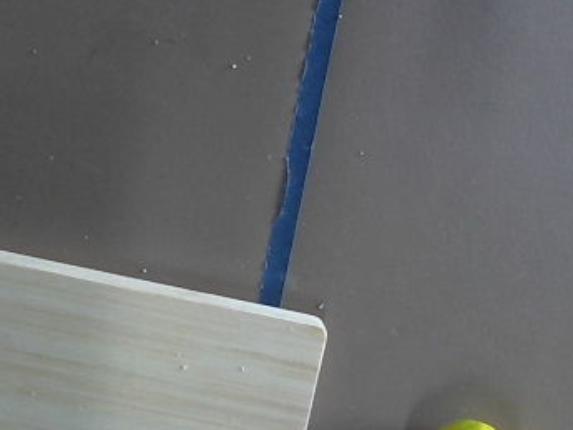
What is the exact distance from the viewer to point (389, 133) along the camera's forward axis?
32.9cm

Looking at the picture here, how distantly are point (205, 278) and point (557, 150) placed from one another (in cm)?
16.2

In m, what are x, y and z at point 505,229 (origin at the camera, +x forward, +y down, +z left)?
(0.340, 0.006, -0.095)

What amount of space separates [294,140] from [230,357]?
0.096m

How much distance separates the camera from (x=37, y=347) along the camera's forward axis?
318mm

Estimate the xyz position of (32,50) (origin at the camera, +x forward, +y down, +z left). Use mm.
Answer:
(312, -68, 106)

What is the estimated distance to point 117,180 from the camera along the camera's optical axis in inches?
12.73

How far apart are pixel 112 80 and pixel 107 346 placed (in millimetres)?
111

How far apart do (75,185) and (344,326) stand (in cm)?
13.1

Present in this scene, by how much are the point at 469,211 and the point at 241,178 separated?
0.100 meters

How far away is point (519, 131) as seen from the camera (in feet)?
1.095

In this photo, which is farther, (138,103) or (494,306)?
(494,306)

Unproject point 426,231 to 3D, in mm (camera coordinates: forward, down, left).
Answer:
(337, 7, -60)

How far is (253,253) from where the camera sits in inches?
13.09

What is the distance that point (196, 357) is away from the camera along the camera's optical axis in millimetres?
325

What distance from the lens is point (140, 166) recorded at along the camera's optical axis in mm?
323

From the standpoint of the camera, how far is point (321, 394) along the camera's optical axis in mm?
345

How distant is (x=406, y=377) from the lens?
0.347 m

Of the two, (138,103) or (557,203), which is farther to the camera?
(557,203)

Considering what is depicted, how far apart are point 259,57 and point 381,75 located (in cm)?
5.2
